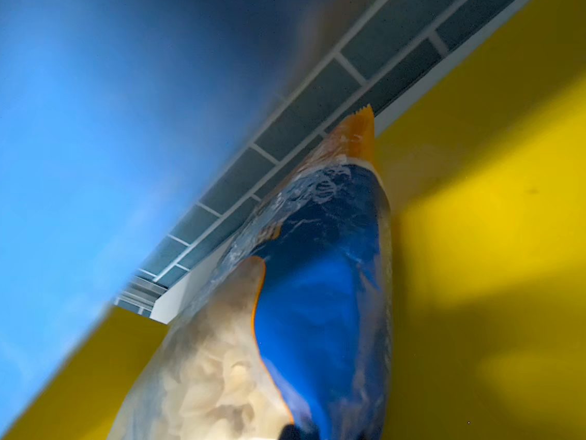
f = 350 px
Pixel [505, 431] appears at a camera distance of 4.1 in.
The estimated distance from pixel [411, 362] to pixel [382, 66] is 9.2 in.
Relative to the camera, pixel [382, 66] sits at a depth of 11.5 in.
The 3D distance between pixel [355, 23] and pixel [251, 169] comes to 7.1 in.
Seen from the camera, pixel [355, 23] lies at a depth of 10.8 in.
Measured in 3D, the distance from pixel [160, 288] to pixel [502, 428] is 23.2 in.
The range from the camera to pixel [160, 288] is 24.2 in.
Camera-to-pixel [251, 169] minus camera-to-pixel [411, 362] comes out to 10.2 in.
